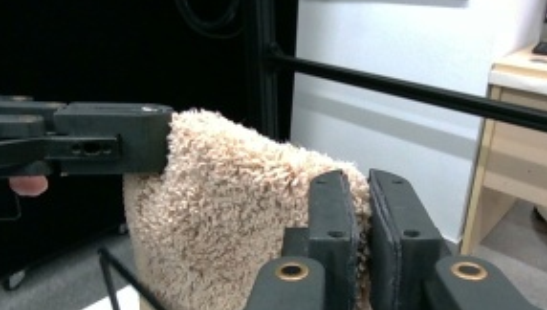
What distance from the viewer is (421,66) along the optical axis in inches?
51.43

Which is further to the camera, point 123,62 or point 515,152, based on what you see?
point 123,62

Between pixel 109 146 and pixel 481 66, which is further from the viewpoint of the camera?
pixel 481 66

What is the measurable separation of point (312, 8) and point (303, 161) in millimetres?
1557

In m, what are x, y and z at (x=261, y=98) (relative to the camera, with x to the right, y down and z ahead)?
(-0.038, -0.195, 1.476)

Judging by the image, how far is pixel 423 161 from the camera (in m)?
1.436

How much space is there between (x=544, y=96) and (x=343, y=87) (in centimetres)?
72.1

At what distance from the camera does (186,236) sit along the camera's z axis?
16.8 centimetres

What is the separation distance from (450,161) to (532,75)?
0.384m

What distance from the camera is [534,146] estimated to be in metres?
1.179

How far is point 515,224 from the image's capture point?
5.312ft

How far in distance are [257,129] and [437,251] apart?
146.7 centimetres

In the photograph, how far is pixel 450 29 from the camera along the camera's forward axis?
1210 millimetres

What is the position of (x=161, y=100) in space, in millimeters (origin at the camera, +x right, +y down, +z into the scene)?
(-372, -182, 1467)

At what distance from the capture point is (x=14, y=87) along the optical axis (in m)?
1.167

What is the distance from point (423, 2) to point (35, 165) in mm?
1304

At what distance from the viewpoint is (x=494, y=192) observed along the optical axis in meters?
1.470

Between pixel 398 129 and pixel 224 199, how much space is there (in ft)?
4.606

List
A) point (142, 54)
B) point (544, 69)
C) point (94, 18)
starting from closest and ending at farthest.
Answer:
point (544, 69) < point (94, 18) < point (142, 54)

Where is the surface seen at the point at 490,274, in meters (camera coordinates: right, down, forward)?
(0.035, 0.020, 0.063)

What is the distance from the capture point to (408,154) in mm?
1475

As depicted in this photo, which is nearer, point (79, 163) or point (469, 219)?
point (79, 163)

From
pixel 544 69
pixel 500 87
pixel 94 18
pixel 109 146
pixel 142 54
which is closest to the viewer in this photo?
pixel 109 146
